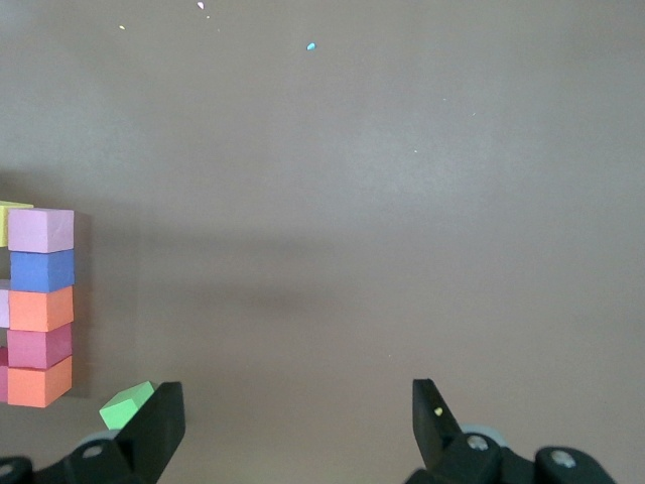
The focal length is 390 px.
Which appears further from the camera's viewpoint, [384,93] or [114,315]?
[114,315]

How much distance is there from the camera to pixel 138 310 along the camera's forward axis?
642 millimetres

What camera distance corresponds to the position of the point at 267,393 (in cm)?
65.1

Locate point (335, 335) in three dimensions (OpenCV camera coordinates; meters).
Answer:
(0.017, 0.149, 0.634)

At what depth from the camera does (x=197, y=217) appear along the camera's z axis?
0.619 m

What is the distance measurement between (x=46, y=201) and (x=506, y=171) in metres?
0.729

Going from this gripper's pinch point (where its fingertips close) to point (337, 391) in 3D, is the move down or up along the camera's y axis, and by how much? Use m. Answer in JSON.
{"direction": "down", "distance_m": 0.186}

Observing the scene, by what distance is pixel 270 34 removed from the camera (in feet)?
1.900

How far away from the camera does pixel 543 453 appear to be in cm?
9.9

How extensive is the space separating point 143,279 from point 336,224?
0.327 m

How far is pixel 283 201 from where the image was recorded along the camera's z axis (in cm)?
61.1

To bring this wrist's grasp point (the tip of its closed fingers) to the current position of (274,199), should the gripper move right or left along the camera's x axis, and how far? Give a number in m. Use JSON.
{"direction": "left", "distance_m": 0.068}

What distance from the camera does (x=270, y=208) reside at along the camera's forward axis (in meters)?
0.613

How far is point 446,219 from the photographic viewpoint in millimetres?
604

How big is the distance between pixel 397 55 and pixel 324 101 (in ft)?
0.416

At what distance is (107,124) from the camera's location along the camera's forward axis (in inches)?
23.88

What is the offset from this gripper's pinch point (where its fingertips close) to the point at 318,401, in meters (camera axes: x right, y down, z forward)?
(0.001, 0.204, 0.486)

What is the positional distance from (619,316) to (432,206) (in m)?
0.345

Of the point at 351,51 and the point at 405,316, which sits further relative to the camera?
the point at 405,316

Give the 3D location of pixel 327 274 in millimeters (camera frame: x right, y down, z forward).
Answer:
(3, 50, 622)

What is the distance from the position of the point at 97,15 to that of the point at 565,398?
3.126 feet

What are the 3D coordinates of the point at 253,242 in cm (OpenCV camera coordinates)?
(-11.3, -0.2, 62.1)

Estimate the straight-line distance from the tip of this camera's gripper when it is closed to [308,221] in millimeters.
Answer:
459

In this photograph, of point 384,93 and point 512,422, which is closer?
point 384,93

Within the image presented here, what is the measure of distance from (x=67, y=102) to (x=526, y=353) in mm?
831
